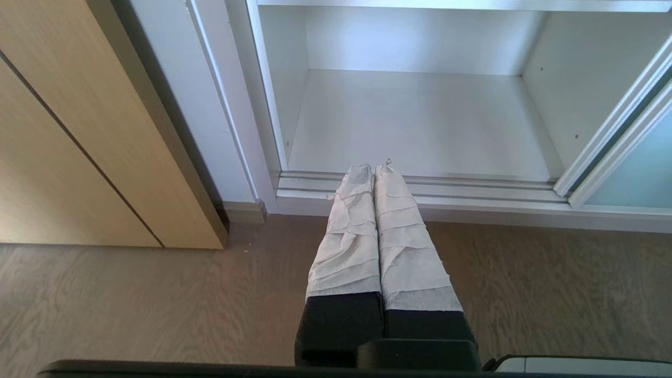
How far away does the spot at <138, 307> sit from the point where this was shot (inches)? Return JSON. Answer: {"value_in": 31.6}
Calculate the distance from the spot at <604, 166> to the spot at <150, 249>. In inches, please. Return JSON. Answer: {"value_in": 43.8}
Need depth of the spot at <150, 249> from the camera. In inches, please. Return JSON. Answer: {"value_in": 35.2}
Report the depth value at the spot at <258, 157>. In inches, please. Return JSON. Answer: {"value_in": 30.6}
Is the spot at <575, 56> further back in the scene than the spot at <604, 166>? Return JSON. Answer: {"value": true}
Work out how far the spot at <280, 317> is from the camera's viewpoint. In inches, please. Return JSON. Answer: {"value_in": 31.0}
Is the spot at <273, 205> nearer than 21 inches to the camera or not? Return JSON. Answer: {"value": false}
